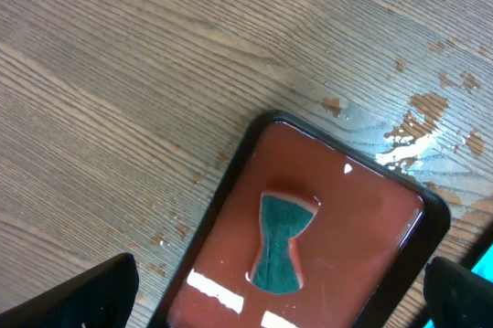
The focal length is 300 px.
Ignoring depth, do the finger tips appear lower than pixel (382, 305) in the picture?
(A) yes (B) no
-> (B)
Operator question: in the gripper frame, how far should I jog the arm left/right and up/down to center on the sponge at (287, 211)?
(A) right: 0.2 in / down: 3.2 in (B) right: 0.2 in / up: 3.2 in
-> (A)
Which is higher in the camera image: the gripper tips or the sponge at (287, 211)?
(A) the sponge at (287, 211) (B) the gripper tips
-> (A)
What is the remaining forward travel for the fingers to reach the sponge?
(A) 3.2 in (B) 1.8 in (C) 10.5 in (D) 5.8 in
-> (D)
